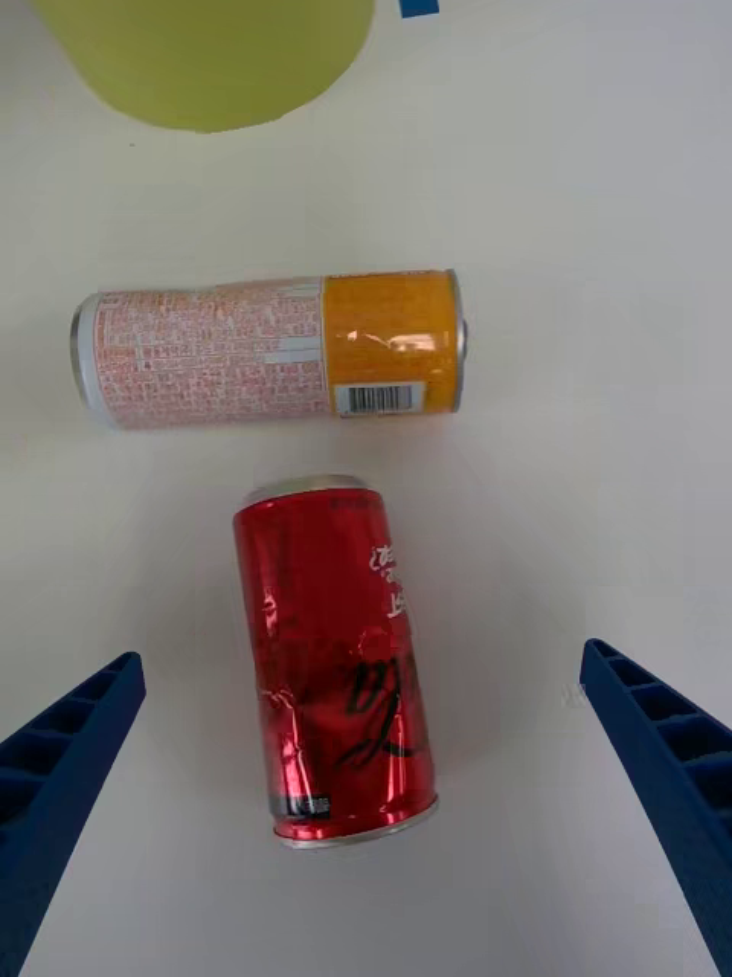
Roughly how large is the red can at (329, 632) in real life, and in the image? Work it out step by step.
True span ≈ 10.2 cm
Opposite edges: (308, 480), (359, 838)
Apparent span = √((359 - 308)² + (838 - 480)²) = 362 px
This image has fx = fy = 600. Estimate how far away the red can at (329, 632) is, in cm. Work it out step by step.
Depth = focal length · true span / apparent span = 600 · 10.2 / 362 = 16.9 cm
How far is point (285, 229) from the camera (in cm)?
26.9
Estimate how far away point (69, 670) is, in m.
0.224
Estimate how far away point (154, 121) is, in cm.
28.5
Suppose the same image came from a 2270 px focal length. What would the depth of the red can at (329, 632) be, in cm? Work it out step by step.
Depth = focal length · true span / apparent span = 2270 · 10.2 / 362 = 64.0 cm
